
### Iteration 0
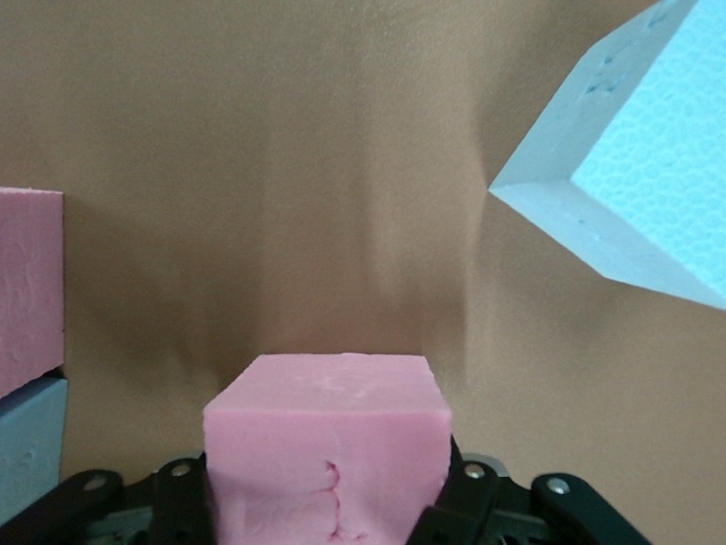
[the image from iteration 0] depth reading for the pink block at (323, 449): 4.2in
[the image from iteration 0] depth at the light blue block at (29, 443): 5.9in

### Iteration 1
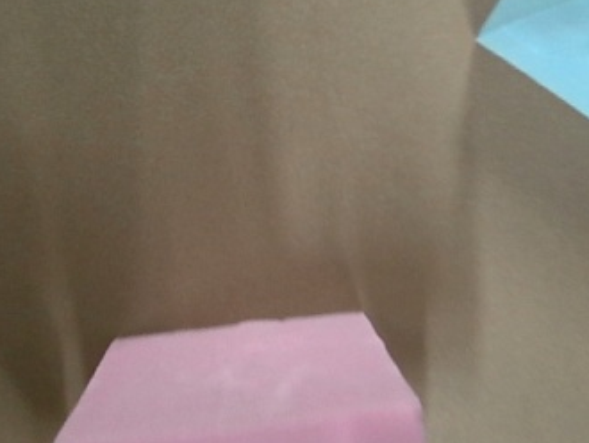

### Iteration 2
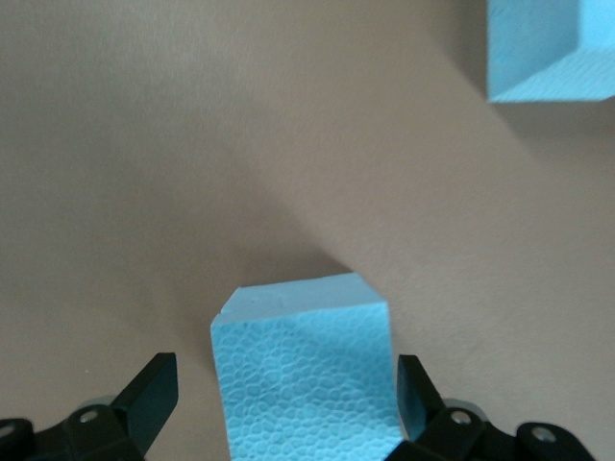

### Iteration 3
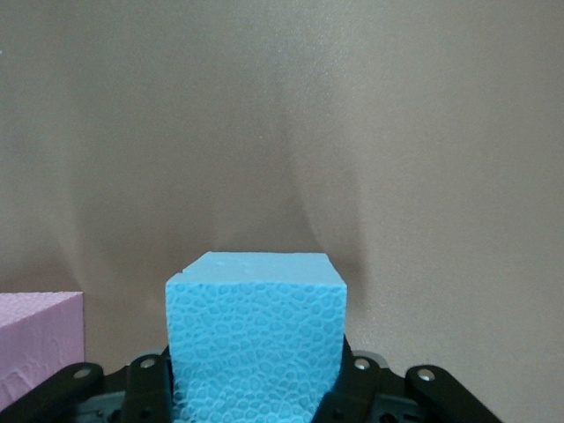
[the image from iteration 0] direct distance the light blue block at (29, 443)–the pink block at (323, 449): 4.5in
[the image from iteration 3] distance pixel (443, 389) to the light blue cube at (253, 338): 2.3in
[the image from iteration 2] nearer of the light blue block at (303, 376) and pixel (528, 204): the light blue block at (303, 376)
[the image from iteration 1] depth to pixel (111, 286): 6.6in
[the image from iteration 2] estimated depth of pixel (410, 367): 5.4in
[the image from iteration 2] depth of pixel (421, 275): 7.3in
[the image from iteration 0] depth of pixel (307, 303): 6.4in
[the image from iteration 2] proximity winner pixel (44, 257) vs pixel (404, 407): pixel (404, 407)
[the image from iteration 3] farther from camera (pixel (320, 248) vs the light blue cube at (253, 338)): pixel (320, 248)
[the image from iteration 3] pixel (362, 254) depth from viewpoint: 6.8in
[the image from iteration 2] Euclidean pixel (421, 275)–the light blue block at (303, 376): 3.5in
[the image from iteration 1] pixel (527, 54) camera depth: 6.1in
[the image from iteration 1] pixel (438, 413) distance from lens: 7.0in
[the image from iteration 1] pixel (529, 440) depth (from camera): 7.1in
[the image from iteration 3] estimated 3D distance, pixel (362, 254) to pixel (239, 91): 4.0in
